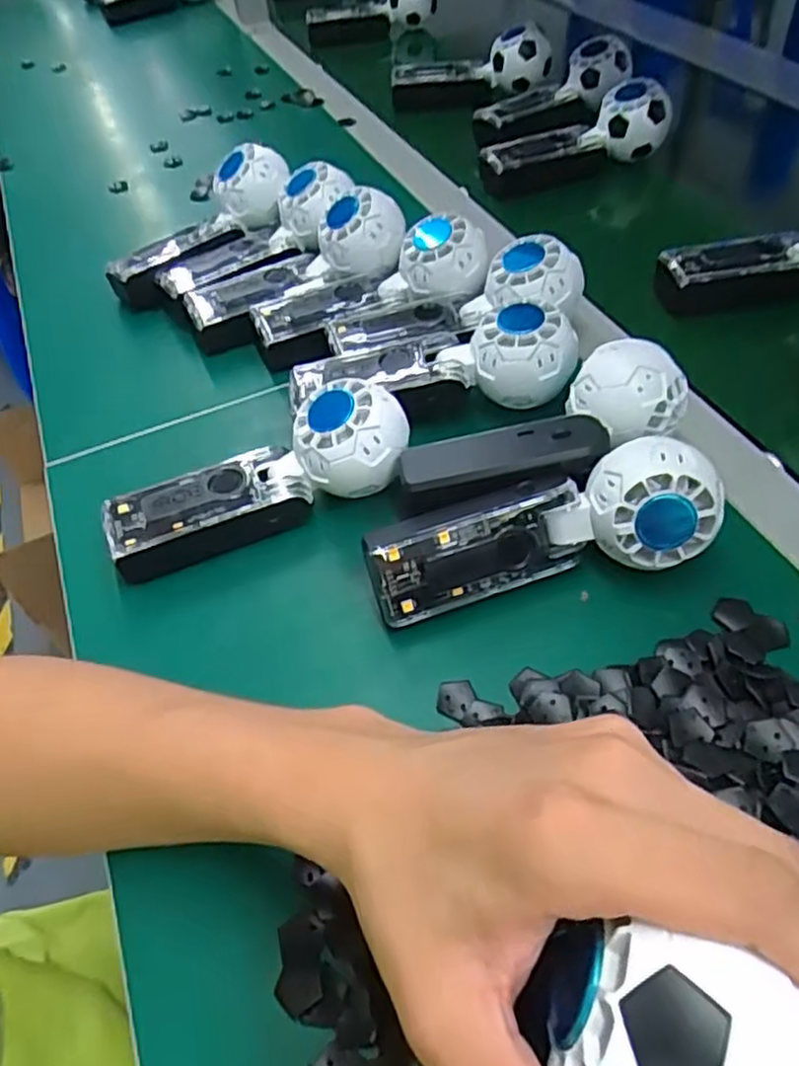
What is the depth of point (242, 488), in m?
0.374
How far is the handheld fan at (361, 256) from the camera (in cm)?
51.8
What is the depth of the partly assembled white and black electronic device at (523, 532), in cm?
34.9
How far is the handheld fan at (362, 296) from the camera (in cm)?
49.5
